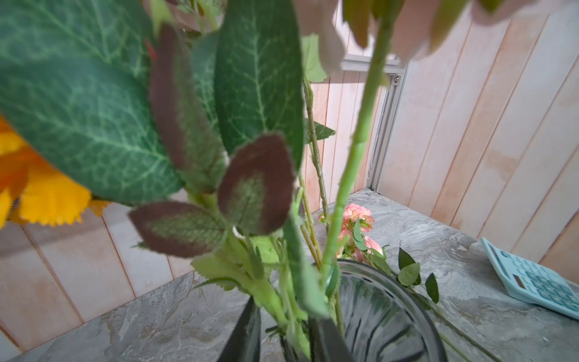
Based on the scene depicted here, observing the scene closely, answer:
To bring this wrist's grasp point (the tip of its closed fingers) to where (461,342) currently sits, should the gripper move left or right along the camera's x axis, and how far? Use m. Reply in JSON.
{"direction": "right", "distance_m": 0.276}

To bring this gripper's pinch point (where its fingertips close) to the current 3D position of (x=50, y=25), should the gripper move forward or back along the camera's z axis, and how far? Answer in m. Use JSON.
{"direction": "back", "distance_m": 0.049}

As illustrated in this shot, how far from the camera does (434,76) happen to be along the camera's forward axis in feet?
1.863

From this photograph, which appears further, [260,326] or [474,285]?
[474,285]

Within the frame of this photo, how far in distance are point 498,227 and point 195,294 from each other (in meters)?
0.762

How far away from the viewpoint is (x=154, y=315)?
0.335 m

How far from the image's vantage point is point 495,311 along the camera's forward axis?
358 mm

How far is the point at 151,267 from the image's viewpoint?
358mm

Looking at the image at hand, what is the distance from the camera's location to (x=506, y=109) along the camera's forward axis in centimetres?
48.3

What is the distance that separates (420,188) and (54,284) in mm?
871

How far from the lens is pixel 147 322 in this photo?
1.071 ft

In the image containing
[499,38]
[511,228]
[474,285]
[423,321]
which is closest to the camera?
[423,321]

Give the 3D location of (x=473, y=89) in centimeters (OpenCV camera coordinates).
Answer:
(48.3, -22.8, 51.6)

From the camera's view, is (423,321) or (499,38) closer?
(423,321)

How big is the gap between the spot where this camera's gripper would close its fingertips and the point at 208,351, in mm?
289

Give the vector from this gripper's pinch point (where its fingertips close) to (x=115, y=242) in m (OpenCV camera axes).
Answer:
(-0.262, 0.033, 0.219)

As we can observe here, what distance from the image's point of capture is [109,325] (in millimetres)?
320

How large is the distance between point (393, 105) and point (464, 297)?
0.511m

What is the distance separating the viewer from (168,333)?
314mm

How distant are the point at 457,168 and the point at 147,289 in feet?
2.643

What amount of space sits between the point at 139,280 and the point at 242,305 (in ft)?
0.605

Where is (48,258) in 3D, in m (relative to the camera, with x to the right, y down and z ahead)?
(-0.320, 0.093, 0.274)

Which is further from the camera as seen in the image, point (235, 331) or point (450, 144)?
point (450, 144)

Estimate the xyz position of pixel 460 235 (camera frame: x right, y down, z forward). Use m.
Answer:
(0.462, 0.123, 0.530)

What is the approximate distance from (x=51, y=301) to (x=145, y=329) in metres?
0.133

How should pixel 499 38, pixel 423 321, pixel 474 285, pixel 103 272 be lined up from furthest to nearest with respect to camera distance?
pixel 499 38 → pixel 474 285 → pixel 103 272 → pixel 423 321

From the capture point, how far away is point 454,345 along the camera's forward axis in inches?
12.22
